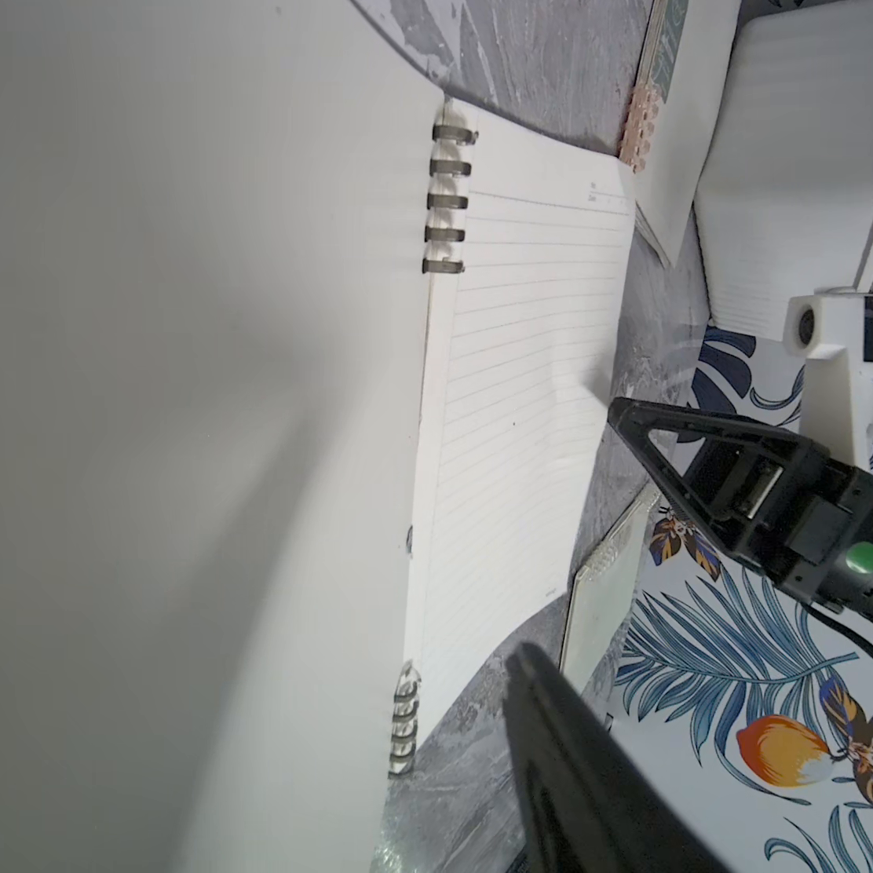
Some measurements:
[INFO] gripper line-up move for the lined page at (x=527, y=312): right: 0.068 m, then up: 0.002 m
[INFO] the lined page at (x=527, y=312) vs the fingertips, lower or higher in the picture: higher
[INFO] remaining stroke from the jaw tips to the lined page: 0.171 m
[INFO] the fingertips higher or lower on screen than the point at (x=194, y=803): higher
